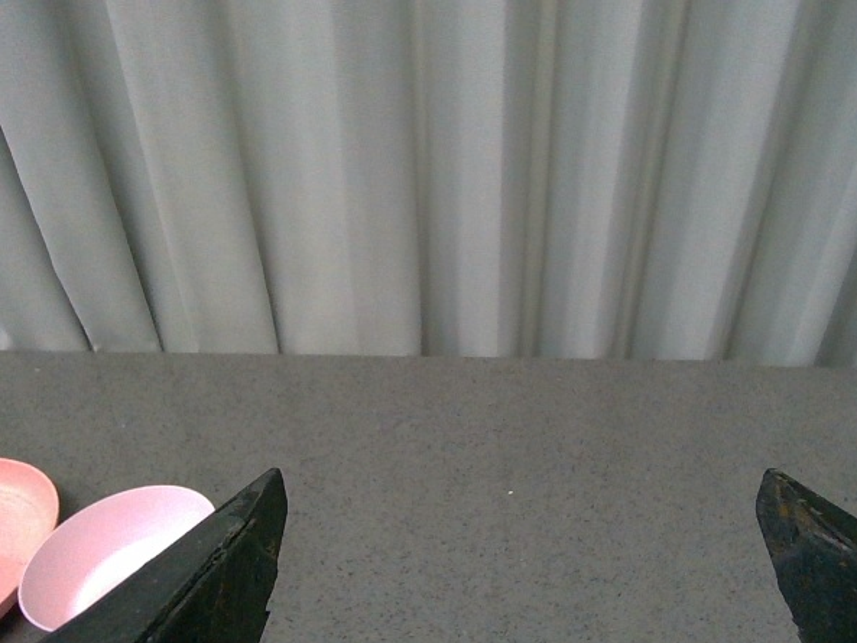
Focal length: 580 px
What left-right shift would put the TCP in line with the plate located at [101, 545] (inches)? 10.9 inches to the left.
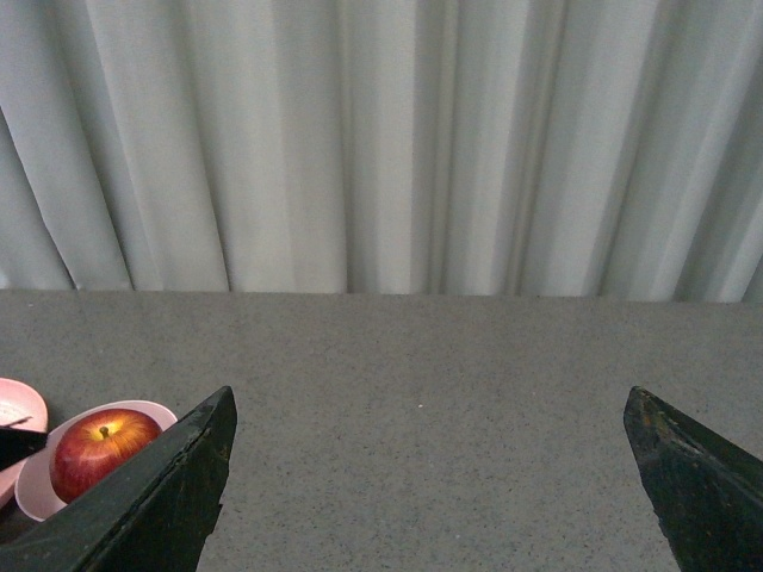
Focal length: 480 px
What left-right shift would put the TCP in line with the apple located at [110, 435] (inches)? 8.3 inches to the left.
